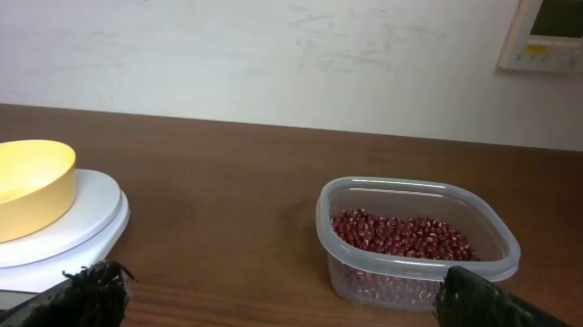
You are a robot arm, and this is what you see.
true distance the spot at (295, 153) to the spot at (204, 200) - 18.2 cm.
the spot at (295, 153) range from camera - 53.8 cm.
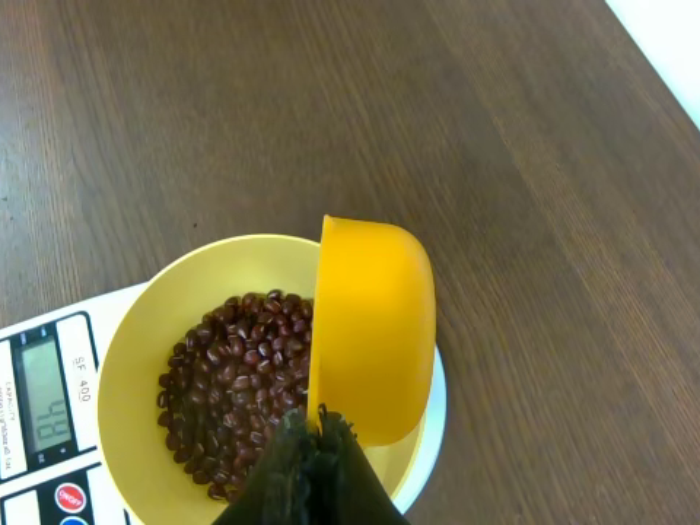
true distance the spot at (358, 50) to the spot at (177, 317) - 24.8 cm.
the spot at (177, 317) range from camera - 20.0 cm.
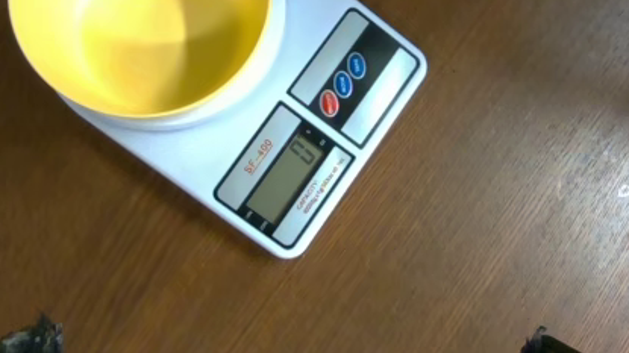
true distance the spot at (125, 90) to the spot at (76, 24) - 4.3 cm.
the spot at (76, 24) range from camera - 25.8 cm.
